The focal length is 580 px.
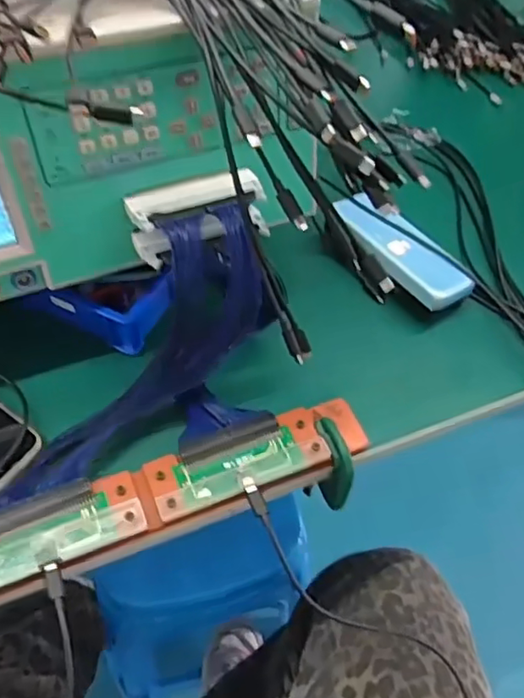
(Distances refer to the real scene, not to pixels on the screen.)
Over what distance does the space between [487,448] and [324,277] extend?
0.72 meters

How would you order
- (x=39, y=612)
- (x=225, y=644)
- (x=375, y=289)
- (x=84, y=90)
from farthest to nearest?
(x=225, y=644) > (x=39, y=612) > (x=375, y=289) > (x=84, y=90)

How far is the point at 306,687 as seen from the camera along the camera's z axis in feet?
1.85

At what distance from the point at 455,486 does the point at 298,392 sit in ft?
2.42

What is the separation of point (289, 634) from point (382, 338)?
1.212ft

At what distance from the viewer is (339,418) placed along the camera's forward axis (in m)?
0.50

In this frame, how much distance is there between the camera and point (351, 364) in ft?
1.95

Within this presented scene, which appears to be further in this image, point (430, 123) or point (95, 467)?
point (430, 123)

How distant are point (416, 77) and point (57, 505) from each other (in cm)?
75.3

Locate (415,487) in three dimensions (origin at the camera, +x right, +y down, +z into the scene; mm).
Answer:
(326, 296, 1240)

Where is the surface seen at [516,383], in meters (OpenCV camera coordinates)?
(0.240, 0.033, 0.551)

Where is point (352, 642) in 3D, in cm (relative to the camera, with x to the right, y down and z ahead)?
(8.8, 28.6, 56.4)

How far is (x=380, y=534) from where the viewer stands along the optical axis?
1275 mm

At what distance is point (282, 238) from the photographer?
581 millimetres

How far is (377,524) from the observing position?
1277 millimetres

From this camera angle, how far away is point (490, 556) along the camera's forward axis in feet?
3.84

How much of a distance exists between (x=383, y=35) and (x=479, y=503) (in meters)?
0.87

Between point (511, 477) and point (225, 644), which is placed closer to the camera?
point (225, 644)

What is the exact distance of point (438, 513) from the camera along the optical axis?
1.22 meters

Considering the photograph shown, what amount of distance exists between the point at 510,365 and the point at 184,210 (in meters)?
0.34

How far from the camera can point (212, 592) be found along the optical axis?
71.1 cm

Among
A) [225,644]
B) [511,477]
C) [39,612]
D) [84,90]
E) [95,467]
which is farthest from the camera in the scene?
[511,477]

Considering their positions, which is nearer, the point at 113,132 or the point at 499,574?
the point at 113,132
